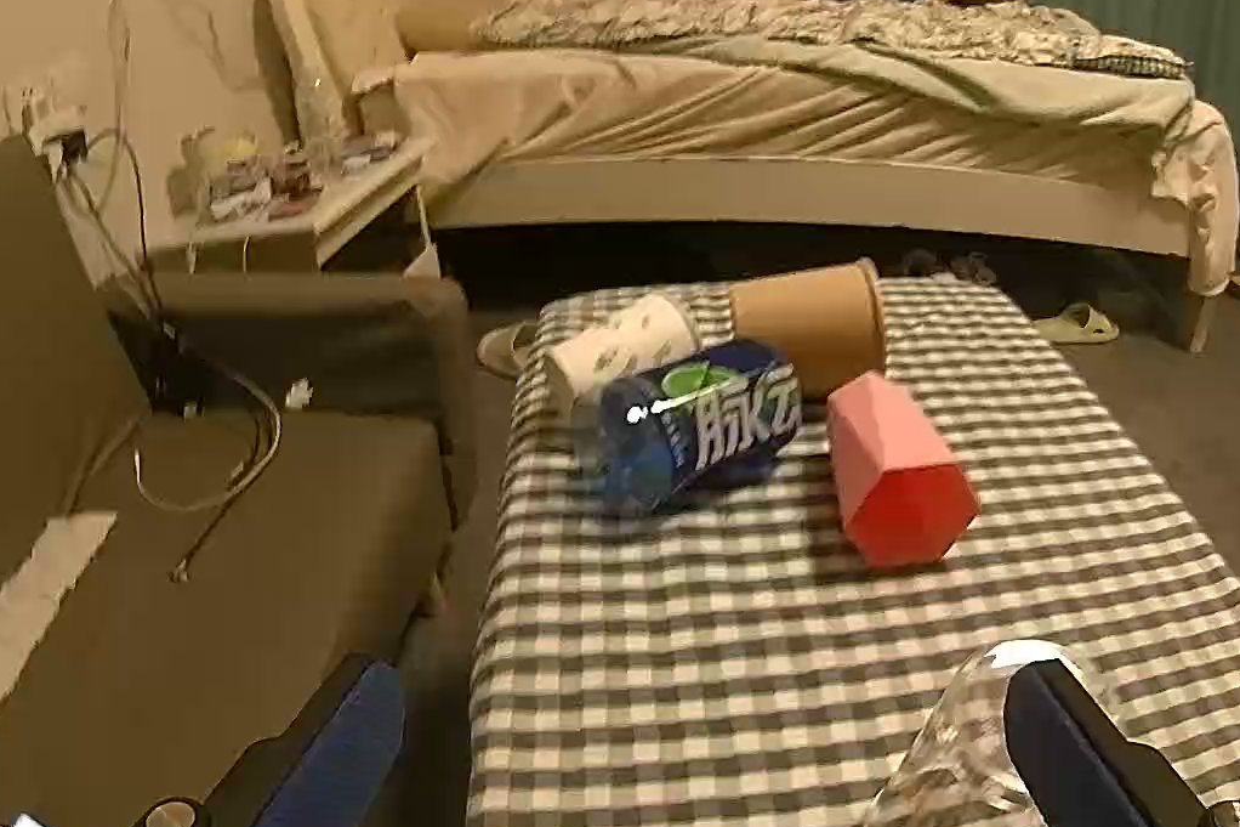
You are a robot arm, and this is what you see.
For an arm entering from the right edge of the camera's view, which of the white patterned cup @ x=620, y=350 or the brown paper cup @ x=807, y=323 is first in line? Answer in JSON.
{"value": "the brown paper cup"}
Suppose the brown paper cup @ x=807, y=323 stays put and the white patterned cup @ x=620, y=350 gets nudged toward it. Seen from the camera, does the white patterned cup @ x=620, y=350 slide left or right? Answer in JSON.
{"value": "right"}
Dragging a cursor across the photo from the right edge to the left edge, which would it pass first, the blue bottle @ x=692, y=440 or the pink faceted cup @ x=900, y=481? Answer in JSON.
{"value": "the pink faceted cup"}
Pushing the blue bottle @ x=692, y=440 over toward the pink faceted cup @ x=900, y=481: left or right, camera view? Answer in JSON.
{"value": "right"}
